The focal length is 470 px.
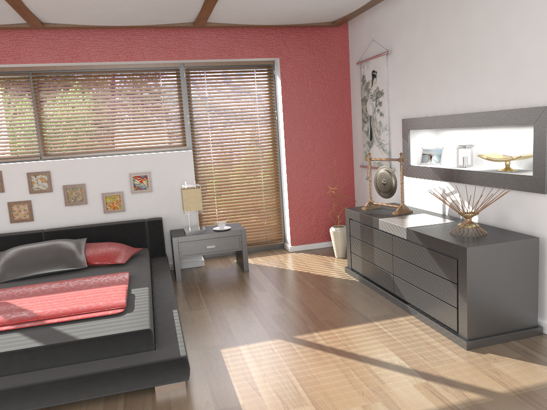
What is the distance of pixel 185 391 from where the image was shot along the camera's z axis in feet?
8.21

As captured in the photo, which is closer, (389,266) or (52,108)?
(389,266)

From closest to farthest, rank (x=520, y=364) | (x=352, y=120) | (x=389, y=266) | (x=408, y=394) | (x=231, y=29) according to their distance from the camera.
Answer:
(x=408, y=394) → (x=520, y=364) → (x=389, y=266) → (x=231, y=29) → (x=352, y=120)

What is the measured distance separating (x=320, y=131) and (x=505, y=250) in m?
2.81

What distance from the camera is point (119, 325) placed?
2.65m

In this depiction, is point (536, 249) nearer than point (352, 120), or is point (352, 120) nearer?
point (536, 249)

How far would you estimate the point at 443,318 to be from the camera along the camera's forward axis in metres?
2.98

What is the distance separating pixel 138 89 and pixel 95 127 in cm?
57

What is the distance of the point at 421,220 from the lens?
11.5ft

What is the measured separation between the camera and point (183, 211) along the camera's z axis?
470cm

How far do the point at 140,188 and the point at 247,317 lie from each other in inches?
76.3

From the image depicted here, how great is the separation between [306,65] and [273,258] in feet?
6.89

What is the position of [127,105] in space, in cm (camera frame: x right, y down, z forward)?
(-149, -101, 484)

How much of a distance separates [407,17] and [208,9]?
5.52 ft

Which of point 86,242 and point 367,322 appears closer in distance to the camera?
point 367,322

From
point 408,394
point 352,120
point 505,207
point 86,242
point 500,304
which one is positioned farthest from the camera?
point 352,120

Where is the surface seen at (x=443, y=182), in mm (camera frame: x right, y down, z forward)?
(1351, -181, 3773)

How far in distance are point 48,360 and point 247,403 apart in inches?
41.5

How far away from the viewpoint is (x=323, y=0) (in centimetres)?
376

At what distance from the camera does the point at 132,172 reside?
465cm

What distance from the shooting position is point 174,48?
4.70m

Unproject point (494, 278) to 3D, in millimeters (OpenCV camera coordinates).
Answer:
(1291, 428, 2761)

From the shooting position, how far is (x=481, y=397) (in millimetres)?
2271
